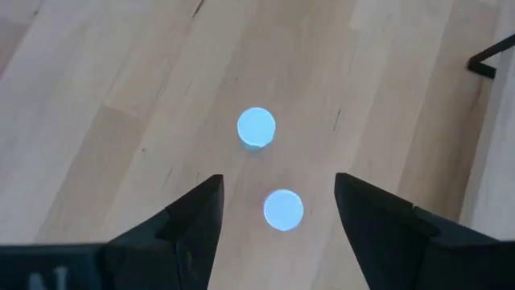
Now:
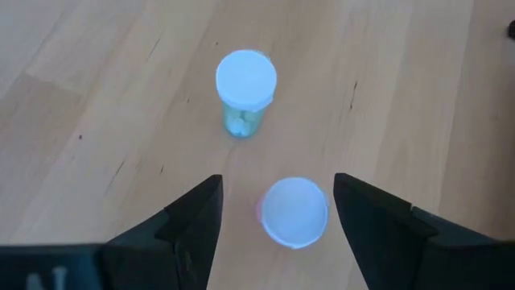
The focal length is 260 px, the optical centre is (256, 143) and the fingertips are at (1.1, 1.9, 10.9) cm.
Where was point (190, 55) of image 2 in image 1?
[216, 89]
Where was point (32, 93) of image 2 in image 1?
[109, 119]
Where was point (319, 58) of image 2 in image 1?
[312, 91]
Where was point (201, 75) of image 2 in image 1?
[225, 104]
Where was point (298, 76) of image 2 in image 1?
[295, 106]
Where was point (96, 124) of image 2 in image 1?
[153, 141]
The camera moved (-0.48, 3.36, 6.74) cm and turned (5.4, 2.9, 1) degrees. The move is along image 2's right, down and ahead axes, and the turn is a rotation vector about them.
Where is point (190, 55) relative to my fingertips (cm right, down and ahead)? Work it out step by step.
Same point in image 1: (216, 89)
Lens distortion: small
With the camera's turn undone = (216, 89) rotated by (-5.4, -2.9, -1) degrees = (202, 115)
Parallax in y = 115 − 55 = 60 px
Pixels from centre = 115 − 143 = -28 px
Depth = (focal length × move down − pixels from centre × move ahead) / parallax = (260 × 3.36 − (-28) × 6.74) / 60 = (873.6 − (-188.72)) / 60 = 1062.32 / 60 = 17.7 cm
Right of the camera = (x − centre x) × depth / focal length = (190 − 256) × 17.7 / 260 = -4.5 cm
Down from the camera = (y − centre y) × depth / focal length = (55 − 143) × 17.7 / 260 = -6.0 cm
From the fingertips = (right, down, depth) − fingertips = (-4.5, -6.0, 17.7) − (1.1, 1.9, 10.9) = (-5.6, -7.9, 6.8) cm
Between the fingers? no
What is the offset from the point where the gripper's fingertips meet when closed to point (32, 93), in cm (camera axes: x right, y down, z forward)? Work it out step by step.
Same point in image 1: (109, 119)
Lens distortion: small
With the camera's turn undone = (109, 119) rotated by (-5.4, -2.9, -1) degrees = (92, 146)
Parallax in x = 92 − 32 = 60 px
Pixels from centre = 92 − 256 = -164 px
Depth = (focal length × move right − pixels from centre × move ahead) / parallax = (260 × (-0.48) − (-164) × 6.74) / 60 = (-124.8 − (-1105.36)) / 60 = 980.56 / 60 = 16.3 cm
Right of the camera ≈ -14.2 cm
Down from the camera ≈ -3.2 cm
From the fingertips = (right, down, depth) − fingertips = (-14.2, -3.2, 16.3) − (1.1, 1.9, 10.9) = (-15.3, -5.1, 5.4) cm
Between the fingers? no
